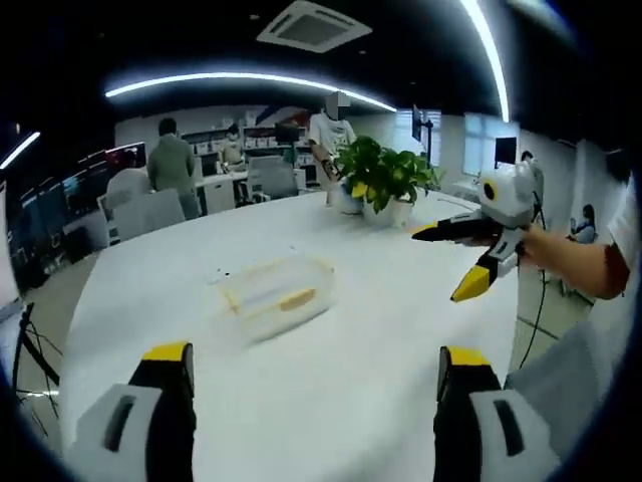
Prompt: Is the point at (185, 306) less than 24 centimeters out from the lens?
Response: No.

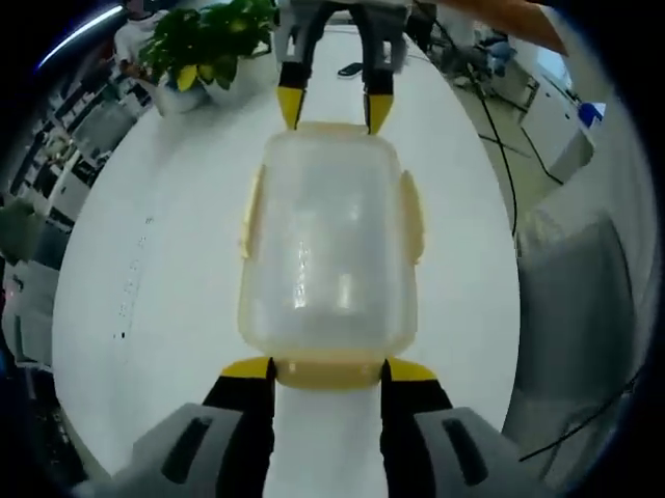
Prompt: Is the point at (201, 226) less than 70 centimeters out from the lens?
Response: Yes.

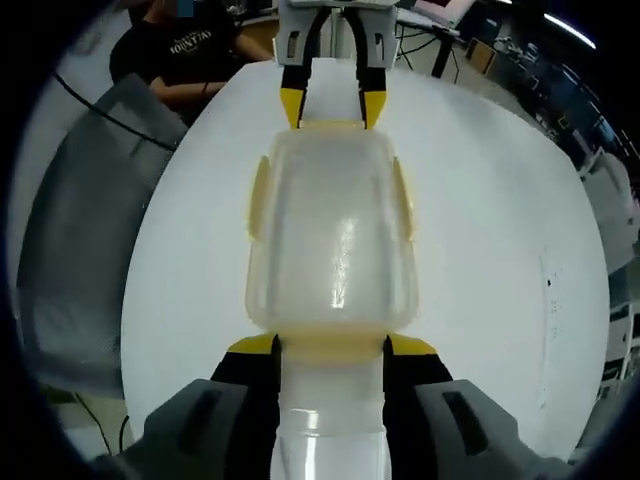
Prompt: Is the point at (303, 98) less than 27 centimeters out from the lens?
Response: Yes.

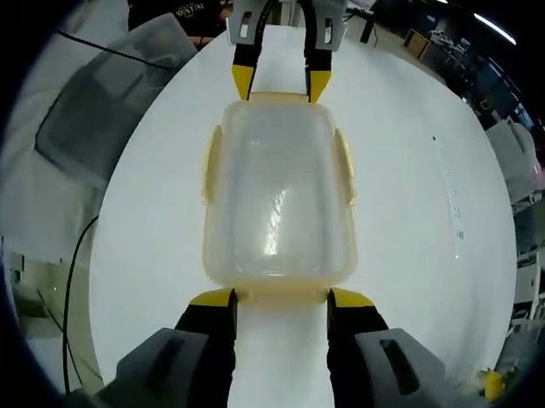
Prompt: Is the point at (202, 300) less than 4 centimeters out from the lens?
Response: No.

